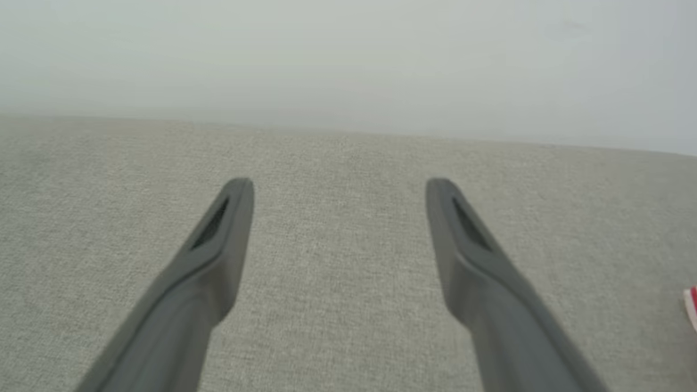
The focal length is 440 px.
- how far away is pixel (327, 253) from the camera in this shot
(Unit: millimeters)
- 302 mm
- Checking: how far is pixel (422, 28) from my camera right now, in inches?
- 21 in
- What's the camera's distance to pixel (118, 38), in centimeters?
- 60 cm
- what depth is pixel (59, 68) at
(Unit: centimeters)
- 64 cm
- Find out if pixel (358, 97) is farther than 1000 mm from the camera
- nope
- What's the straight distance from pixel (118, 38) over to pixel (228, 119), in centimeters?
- 19 cm
